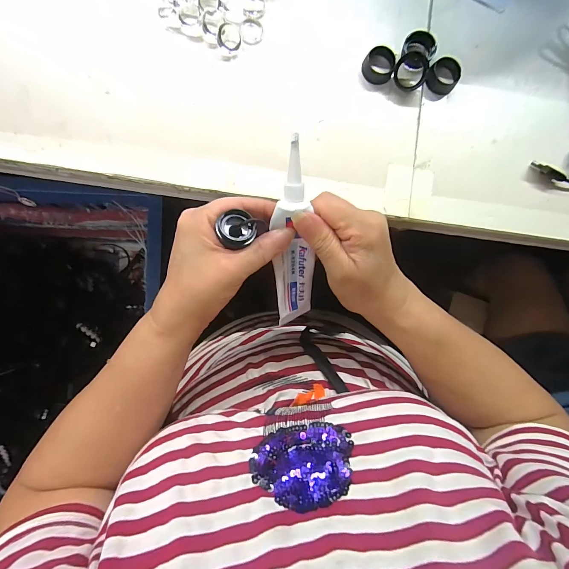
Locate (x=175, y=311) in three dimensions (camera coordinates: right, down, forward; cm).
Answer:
(-7.6, 1.9, 21.0)

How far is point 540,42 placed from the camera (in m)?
0.29

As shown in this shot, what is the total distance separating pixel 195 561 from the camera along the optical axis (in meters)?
0.15

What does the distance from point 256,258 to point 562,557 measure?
0.24 m

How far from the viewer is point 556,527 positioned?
0.564 feet

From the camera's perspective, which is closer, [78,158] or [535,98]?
[78,158]

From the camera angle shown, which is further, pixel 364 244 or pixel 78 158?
pixel 78 158

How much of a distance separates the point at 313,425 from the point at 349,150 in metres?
0.24

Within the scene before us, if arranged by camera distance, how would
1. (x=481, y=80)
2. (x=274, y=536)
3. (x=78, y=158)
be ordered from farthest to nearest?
1. (x=481, y=80)
2. (x=78, y=158)
3. (x=274, y=536)

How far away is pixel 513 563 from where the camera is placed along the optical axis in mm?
154

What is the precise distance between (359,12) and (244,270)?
0.27m

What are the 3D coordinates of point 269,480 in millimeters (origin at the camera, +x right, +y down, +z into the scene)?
(-10, 129, 198)

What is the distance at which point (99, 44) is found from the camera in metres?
0.26

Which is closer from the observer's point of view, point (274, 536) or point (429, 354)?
point (274, 536)

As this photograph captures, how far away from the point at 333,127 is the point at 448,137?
10.9 centimetres

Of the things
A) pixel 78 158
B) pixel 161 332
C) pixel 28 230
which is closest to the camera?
pixel 161 332

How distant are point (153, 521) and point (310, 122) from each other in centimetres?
31.3

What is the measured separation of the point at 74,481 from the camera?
0.24 meters

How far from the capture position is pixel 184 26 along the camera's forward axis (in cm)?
26.5

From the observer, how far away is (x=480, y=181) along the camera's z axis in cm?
28.1

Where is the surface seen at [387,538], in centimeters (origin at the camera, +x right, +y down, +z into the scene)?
(5.8, 14.2, 16.9)

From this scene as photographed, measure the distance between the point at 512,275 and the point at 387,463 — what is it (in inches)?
21.79

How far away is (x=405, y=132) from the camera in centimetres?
27.9
